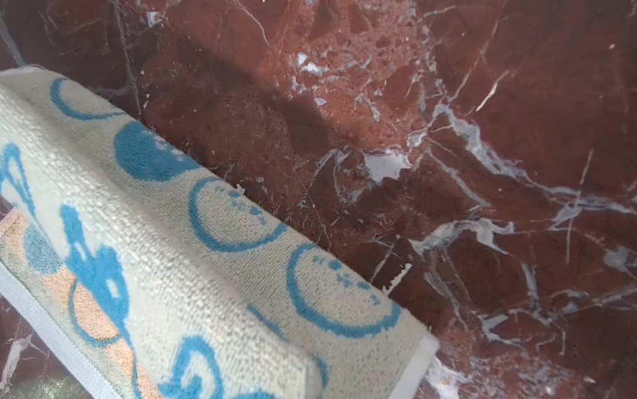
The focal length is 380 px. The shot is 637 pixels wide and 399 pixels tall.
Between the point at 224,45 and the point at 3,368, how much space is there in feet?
0.815

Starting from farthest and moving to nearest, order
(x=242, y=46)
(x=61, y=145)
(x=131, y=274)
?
(x=242, y=46) → (x=61, y=145) → (x=131, y=274)

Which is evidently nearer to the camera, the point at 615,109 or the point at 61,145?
the point at 61,145

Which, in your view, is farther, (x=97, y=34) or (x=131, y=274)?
(x=97, y=34)

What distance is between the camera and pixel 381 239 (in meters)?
0.182

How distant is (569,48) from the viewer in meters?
0.169

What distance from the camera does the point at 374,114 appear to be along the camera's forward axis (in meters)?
0.190

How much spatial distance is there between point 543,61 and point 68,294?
269 mm

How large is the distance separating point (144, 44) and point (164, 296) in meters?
0.188

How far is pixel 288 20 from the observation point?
0.210m

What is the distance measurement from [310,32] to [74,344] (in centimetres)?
21.3

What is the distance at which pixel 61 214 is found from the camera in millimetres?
133

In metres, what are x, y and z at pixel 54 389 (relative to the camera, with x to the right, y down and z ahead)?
(-0.167, 0.112, 0.230)

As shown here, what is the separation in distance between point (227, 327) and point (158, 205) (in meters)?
0.090

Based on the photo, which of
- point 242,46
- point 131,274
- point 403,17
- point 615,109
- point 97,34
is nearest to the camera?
point 131,274

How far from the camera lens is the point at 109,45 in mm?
248

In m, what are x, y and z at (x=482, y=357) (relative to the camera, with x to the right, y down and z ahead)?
(0.069, 0.063, 0.165)

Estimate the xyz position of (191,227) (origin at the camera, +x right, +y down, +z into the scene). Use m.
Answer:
(-0.057, 0.012, 0.167)

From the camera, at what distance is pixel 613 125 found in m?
0.161

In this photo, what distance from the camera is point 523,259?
0.164 m

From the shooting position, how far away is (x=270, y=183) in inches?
7.96

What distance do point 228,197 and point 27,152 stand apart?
0.080m

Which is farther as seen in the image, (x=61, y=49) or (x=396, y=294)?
(x=61, y=49)
